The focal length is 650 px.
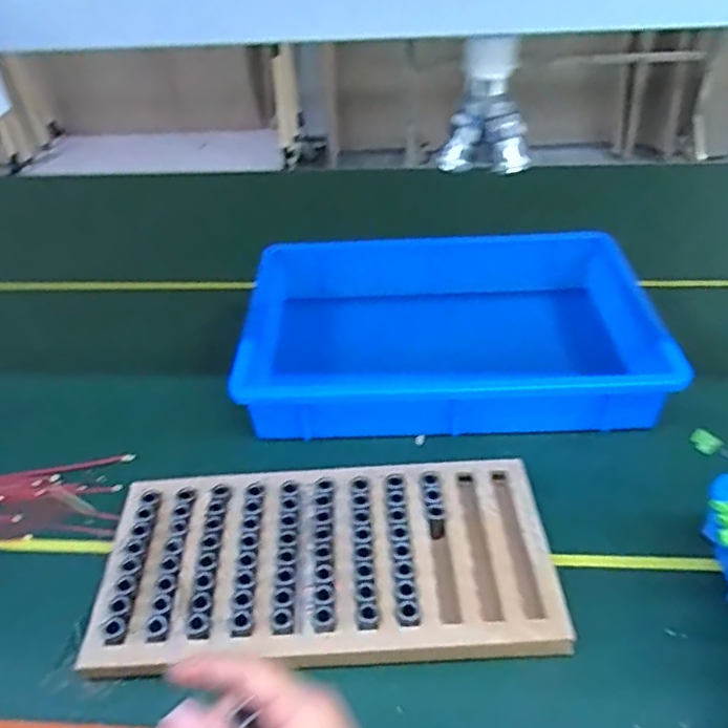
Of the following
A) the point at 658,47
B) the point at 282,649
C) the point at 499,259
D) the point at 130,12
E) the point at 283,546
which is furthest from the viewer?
the point at 658,47

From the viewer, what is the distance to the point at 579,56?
2.531 m

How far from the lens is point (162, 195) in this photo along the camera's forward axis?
1.132 m

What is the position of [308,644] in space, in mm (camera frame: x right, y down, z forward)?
(-40, 204, 472)

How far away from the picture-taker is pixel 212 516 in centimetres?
55.5

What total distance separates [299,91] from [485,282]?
2.048 meters

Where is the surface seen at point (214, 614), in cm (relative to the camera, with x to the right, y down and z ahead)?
(-11.2, 18.8, 48.6)

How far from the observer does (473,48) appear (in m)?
0.403

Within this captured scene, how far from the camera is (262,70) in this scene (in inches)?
102.67

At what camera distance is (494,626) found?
0.477 m

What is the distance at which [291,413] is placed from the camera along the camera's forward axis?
2.041 ft

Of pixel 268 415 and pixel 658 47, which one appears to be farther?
pixel 658 47

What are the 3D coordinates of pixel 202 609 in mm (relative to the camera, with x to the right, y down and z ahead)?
(-121, 185, 489)

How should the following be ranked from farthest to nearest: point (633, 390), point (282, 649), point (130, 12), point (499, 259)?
point (499, 259) > point (633, 390) > point (282, 649) > point (130, 12)

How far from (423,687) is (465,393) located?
0.258 meters

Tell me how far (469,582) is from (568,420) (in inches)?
8.45

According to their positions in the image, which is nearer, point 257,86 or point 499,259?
point 499,259

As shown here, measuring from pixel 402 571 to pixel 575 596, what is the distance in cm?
13.9

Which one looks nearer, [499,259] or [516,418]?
[516,418]

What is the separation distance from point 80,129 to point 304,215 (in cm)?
186.0

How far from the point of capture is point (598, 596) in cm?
51.5

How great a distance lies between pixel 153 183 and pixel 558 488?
0.879 meters

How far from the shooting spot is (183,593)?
1.640ft
